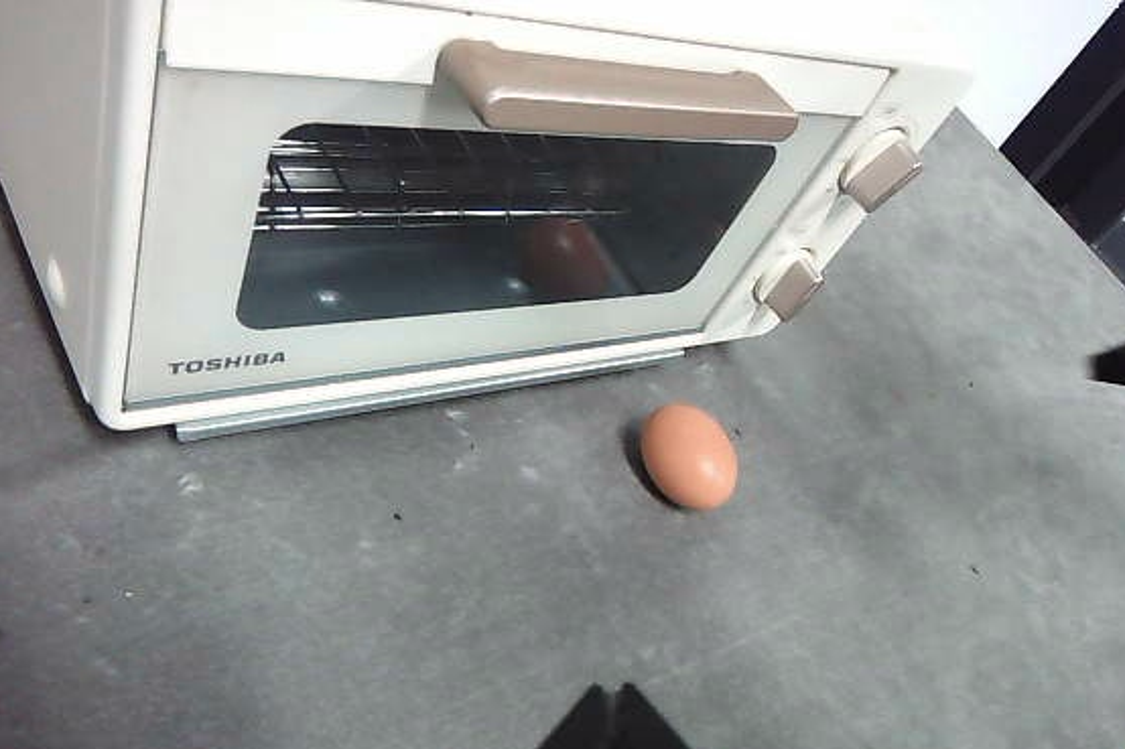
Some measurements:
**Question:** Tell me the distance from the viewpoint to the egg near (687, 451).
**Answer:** 17.8 inches

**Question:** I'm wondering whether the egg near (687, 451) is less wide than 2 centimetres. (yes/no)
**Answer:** no

